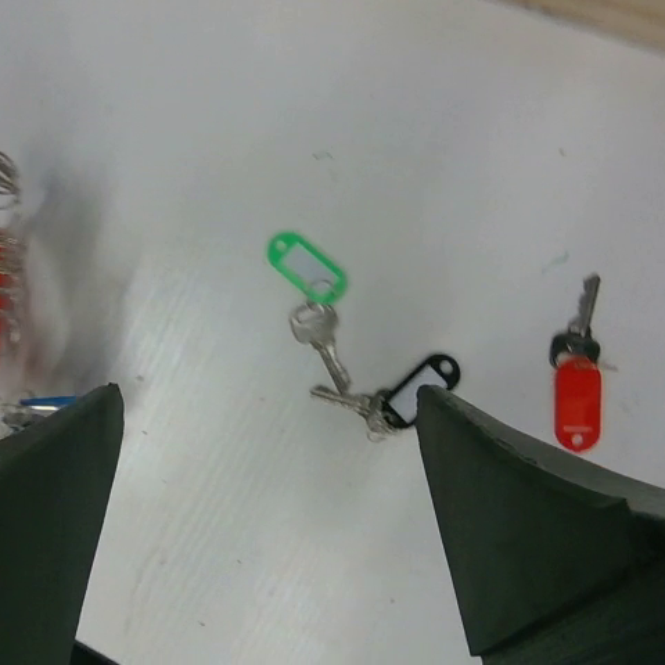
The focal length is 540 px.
Query: Is the green-tagged key @ (293, 255) rightward of where the gripper currently is?
(A) Yes (B) No
Result: A
Query: Is the red tag @ (578, 377) rightward of where the gripper currently is?
(A) No (B) Yes
Result: B
Query: Is the bare silver key @ (578, 326) rightward of where the gripper currently is?
(A) Yes (B) No
Result: A
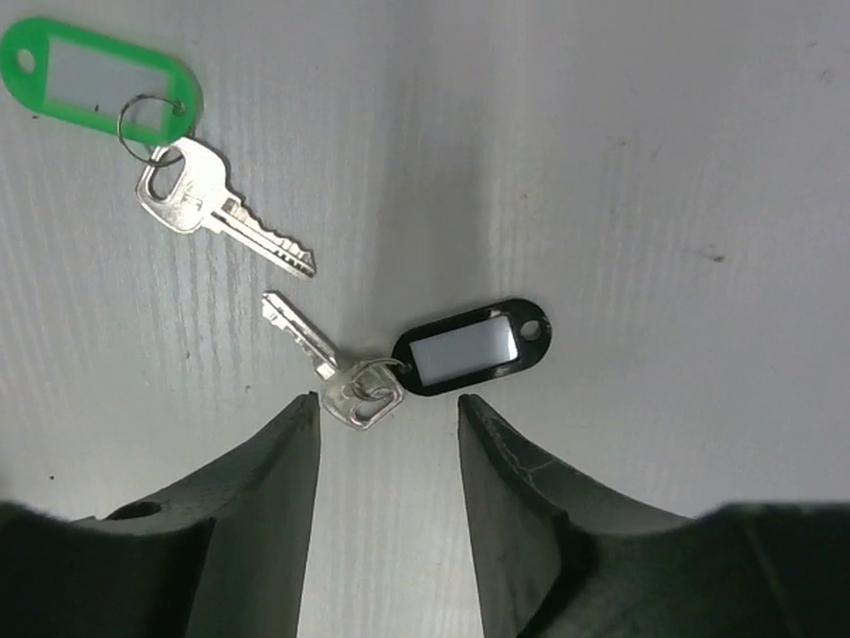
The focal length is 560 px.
Query: Is the oblong green plastic key tag rightward of where the gripper currently is?
(A) Yes (B) No
Result: B
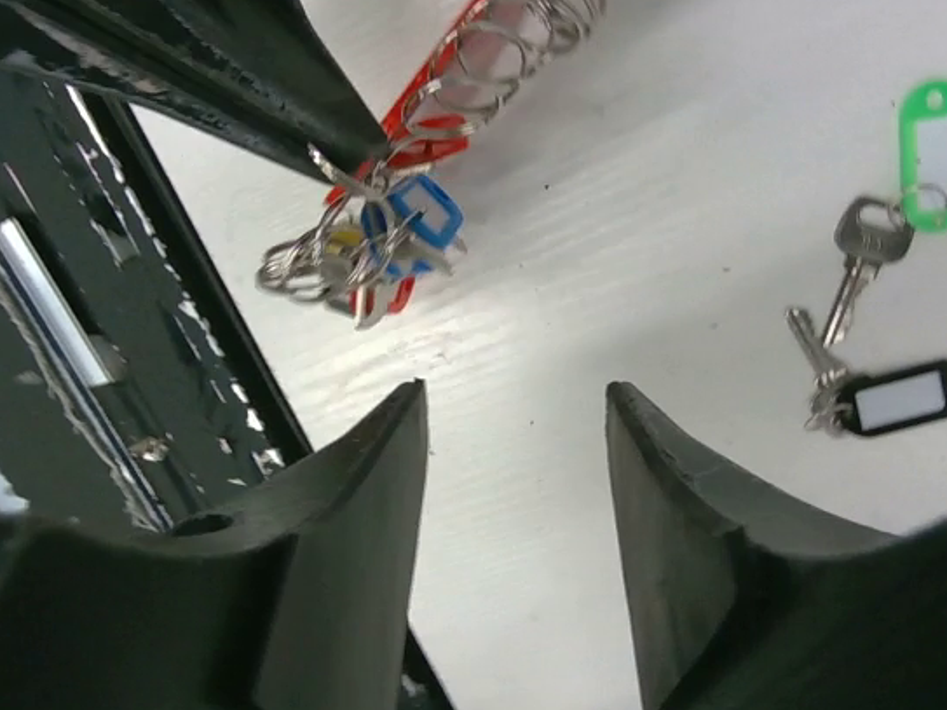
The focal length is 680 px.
Query: Is the black-tagged key @ (893, 402) rightward of where the gripper currently is?
(A) Yes (B) No
Result: A
